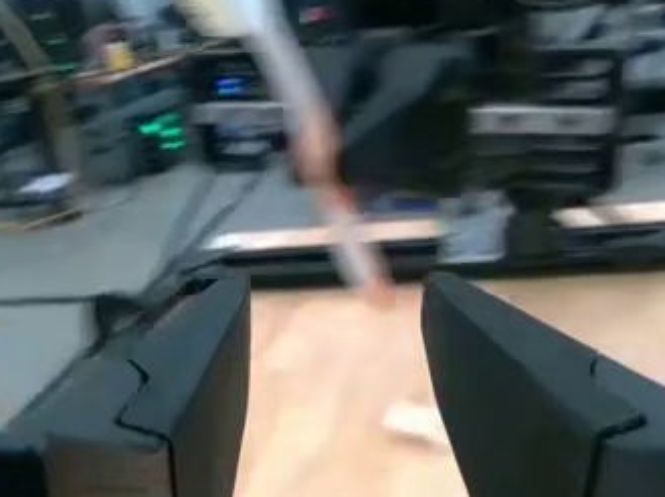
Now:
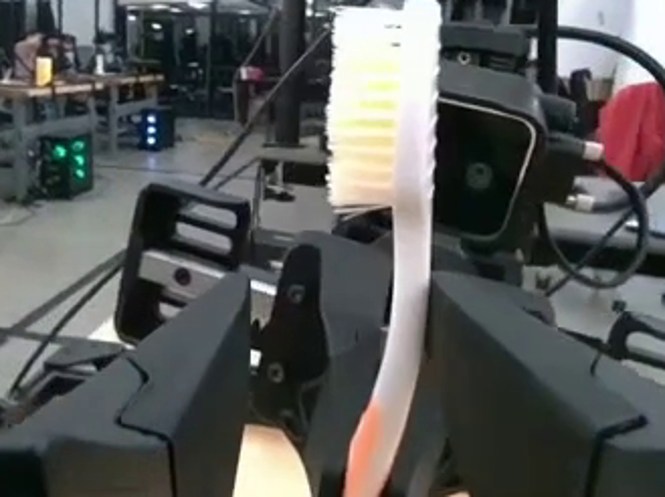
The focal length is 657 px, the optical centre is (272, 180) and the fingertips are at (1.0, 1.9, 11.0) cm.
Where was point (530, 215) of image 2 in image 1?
[475, 7]
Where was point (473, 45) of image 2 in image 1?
out of view
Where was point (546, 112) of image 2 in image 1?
out of view
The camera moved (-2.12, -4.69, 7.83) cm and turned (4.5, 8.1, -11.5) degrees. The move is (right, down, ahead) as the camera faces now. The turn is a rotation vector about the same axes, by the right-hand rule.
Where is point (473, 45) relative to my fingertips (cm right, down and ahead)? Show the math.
Same point in image 1: out of view, so can't triangulate
Estimated depth ≈ 25.2 cm
Right of the camera = (x - centre x) * depth / focal length = (473 - 272) * 25.2 / 657 = 7.7 cm
Down from the camera = (y - centre y) * depth / focal length = (45 - 180) * 25.2 / 657 = -5.2 cm
From the fingertips = (right, down, depth) - fingertips = (7.7, -5.2, 25.2) - (1.0, 1.9, 11.0) = (6.7, -7.1, 14.2) cm
Would the fingertips close on that exact spot? no
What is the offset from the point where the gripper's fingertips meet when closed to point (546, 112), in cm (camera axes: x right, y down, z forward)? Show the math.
Same point in image 1: out of view, so can't triangulate
Estimated depth ≈ 19.9 cm
Right of the camera = (x - centre x) * depth / focal length = (546 - 272) * 19.9 / 657 = 8.3 cm
Down from the camera = (y - centre y) * depth / focal length = (112 - 180) * 19.9 / 657 = -2.1 cm
From the fingertips = (right, down, depth) - fingertips = (8.3, -2.1, 19.9) - (1.0, 1.9, 11.0) = (7.3, -4.0, 8.9) cm
Would the fingertips close on that exact spot? no
